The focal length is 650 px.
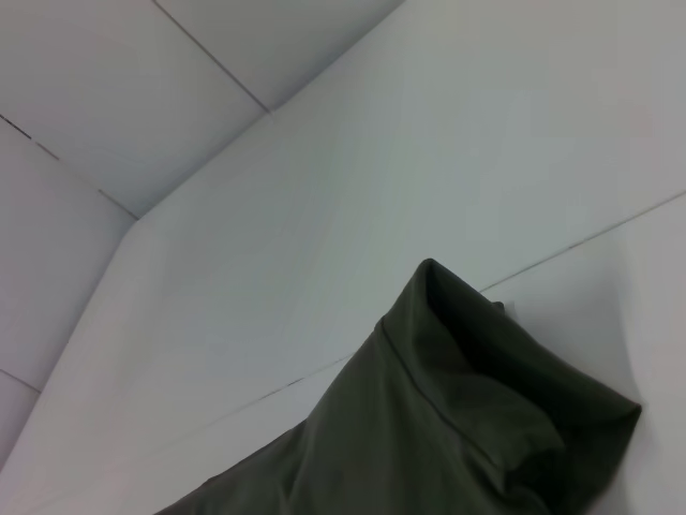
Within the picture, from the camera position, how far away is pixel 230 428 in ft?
1.652

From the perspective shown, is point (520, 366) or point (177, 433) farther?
point (177, 433)

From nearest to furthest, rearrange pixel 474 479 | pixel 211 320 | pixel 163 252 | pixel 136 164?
pixel 474 479 < pixel 211 320 < pixel 163 252 < pixel 136 164

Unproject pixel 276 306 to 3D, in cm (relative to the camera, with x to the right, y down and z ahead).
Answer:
(-6.5, 4.1, 58.1)

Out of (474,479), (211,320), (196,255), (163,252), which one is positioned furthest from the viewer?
(163,252)

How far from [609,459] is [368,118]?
504 mm

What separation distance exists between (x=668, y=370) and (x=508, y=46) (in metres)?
0.373

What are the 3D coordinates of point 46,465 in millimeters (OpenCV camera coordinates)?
(-353, 239, 765)

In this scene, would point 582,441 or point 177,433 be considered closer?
point 582,441

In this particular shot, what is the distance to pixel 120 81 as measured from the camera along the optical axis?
104.3 cm

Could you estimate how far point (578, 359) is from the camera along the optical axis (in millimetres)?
309

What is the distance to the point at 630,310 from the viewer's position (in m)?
0.305

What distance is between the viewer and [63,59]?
3.396 feet

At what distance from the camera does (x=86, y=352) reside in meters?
0.935

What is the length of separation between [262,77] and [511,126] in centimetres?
59.5

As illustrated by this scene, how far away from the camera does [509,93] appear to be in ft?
1.680

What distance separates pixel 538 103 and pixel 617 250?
17.8 cm

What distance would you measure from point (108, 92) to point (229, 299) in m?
0.569

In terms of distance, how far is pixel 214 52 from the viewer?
977 mm

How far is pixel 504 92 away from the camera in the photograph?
0.520 m

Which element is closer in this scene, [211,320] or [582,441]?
[582,441]

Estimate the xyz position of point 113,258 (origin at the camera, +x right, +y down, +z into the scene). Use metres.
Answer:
(-0.428, -0.004, 1.185)

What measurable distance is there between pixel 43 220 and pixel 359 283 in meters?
0.831
